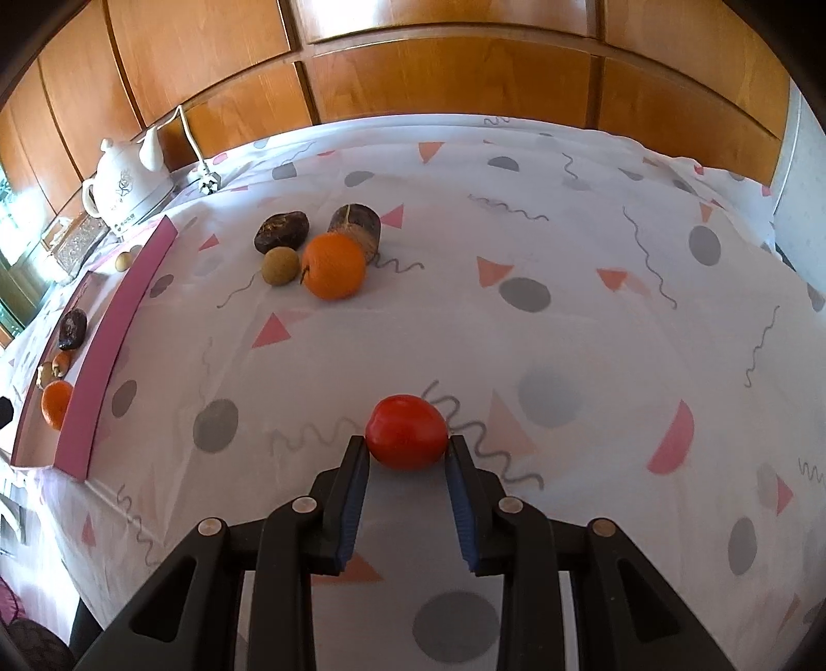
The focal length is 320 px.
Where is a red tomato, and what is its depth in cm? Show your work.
Location: (406, 434)
Edges: (365, 432), (447, 432)
Apparent size = 447 - 365 = 82 px
Physical size ~ 3.0 cm
Depth = focal length * physical size / apparent size = 320 * 3.0 / 82 = 11.7 cm
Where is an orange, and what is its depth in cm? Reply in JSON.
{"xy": [334, 269], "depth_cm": 16.3}
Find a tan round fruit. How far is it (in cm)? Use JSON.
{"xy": [282, 264], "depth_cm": 19.0}
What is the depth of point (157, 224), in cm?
26.4
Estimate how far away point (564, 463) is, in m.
0.116
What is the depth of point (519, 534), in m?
0.065
